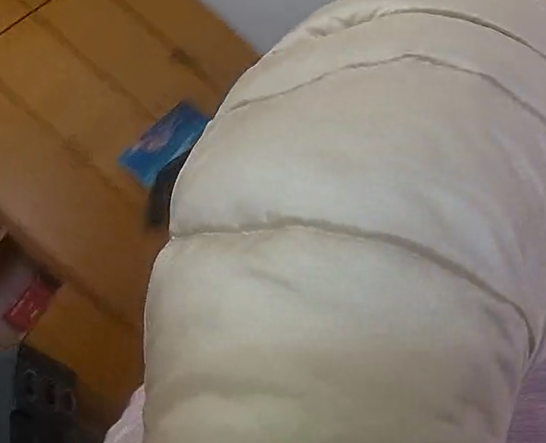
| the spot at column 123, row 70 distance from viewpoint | 212 centimeters |
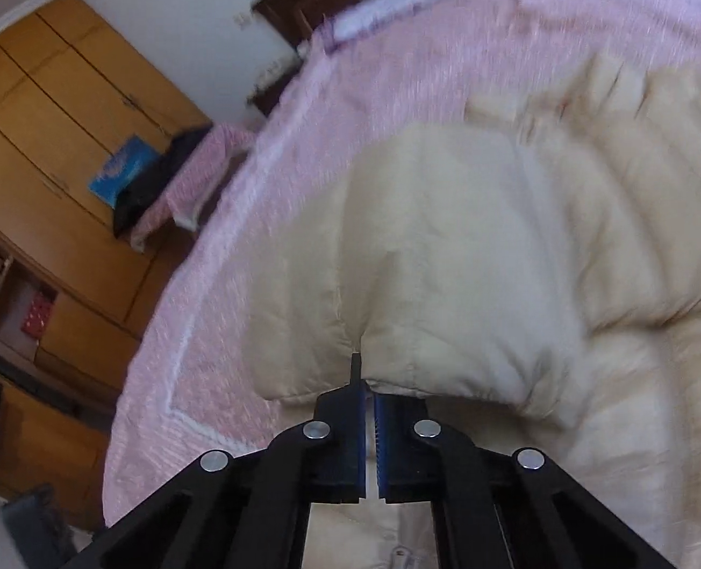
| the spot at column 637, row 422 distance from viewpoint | 9 centimeters |
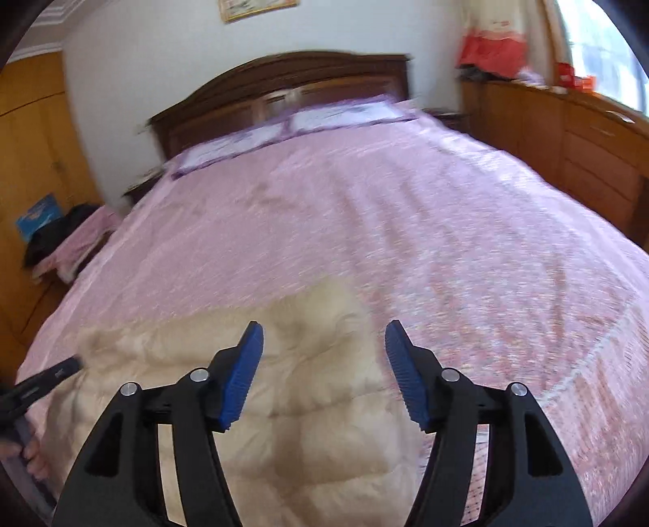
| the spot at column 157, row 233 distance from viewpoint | 64 centimeters |
